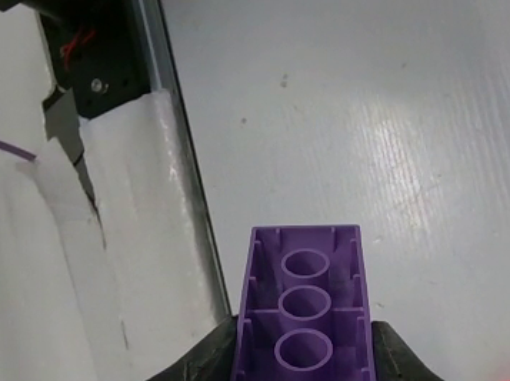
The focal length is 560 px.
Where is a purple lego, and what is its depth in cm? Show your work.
Location: (305, 337)
Opposite edges: (237, 322), (369, 320)
Apparent size = √((369 − 237)² + (322 − 320)²) = 132 px
True size ≈ 3.1 cm
Depth = focal length × true size / apparent size = 560 × 3.1 / 132 = 13.2 cm
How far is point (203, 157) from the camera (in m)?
0.411
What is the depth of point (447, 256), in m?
0.335
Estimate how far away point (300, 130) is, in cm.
37.6
